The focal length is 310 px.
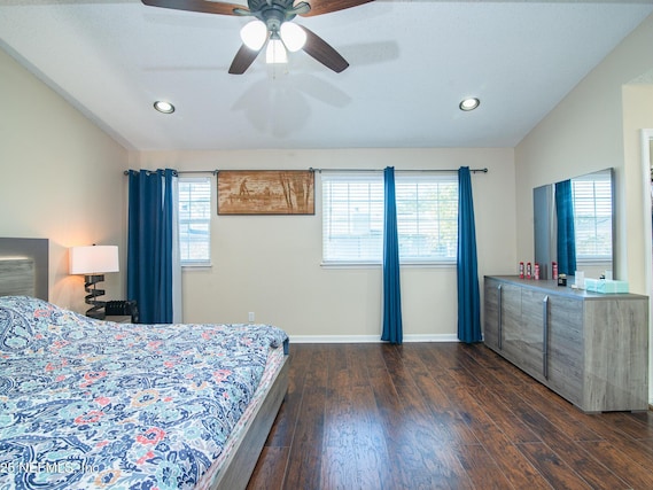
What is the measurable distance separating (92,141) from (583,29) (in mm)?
4637

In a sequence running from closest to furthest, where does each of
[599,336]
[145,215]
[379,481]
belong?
[379,481] → [599,336] → [145,215]

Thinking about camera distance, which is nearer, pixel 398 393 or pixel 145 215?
pixel 398 393

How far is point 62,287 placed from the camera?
308 cm

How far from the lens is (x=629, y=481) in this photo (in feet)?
5.17

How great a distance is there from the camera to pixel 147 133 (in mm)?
3688

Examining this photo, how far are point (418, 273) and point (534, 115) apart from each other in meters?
2.19

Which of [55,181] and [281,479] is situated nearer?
[281,479]

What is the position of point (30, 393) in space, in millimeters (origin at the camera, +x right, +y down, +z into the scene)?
(-1264, 634, 1394)

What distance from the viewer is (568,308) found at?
7.81 feet

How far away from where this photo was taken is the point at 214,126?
11.7 ft

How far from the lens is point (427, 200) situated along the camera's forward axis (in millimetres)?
3992

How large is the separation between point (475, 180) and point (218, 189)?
330 centimetres

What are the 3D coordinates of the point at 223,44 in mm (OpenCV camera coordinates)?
(-809, -1586, 2499)

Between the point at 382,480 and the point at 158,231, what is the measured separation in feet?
11.4

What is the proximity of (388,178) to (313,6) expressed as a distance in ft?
7.89

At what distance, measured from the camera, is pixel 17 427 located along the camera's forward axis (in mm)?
1110

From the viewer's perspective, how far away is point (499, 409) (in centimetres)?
232

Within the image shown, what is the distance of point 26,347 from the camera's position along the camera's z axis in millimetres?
1997

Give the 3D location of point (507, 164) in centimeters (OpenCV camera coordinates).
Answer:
(237, -105, 396)

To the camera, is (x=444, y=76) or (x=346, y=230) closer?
(x=444, y=76)

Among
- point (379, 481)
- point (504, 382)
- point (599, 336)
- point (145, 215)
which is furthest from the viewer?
point (145, 215)

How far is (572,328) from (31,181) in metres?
4.57
